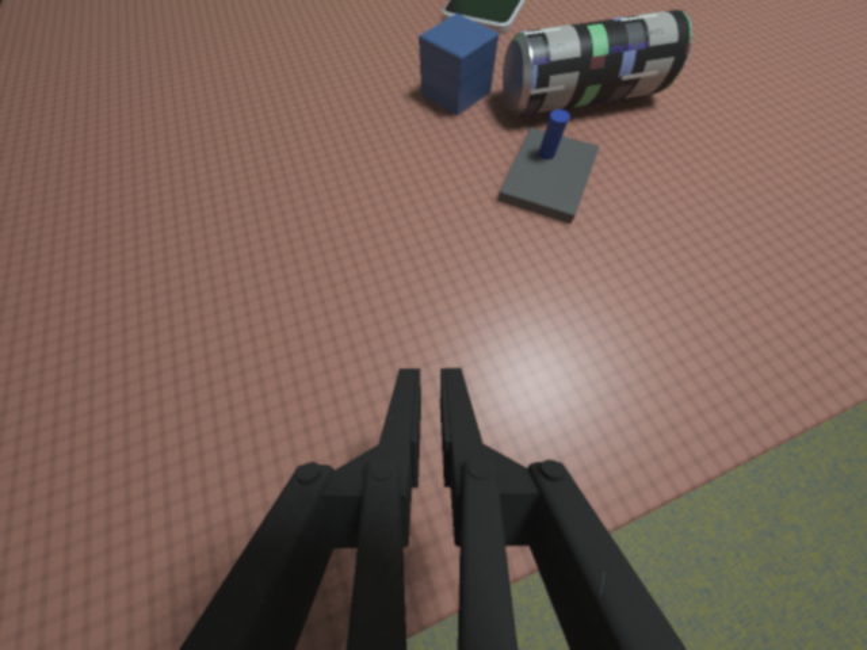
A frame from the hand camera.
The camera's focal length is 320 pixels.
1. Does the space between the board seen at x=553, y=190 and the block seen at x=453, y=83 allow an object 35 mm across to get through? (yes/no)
yes
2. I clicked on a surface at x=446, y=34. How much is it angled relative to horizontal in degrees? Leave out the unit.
0
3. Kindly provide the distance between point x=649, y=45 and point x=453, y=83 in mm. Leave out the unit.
146
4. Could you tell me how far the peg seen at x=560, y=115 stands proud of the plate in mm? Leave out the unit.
29
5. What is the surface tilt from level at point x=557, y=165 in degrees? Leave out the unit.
1
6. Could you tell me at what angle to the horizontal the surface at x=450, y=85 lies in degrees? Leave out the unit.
90
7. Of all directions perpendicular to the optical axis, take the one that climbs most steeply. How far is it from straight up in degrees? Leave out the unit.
67
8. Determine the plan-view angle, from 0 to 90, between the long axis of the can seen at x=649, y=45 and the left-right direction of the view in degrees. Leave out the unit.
13
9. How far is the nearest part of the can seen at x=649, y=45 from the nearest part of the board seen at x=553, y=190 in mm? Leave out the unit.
13
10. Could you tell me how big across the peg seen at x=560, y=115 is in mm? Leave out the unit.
13
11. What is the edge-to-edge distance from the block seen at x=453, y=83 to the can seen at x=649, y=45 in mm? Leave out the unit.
7
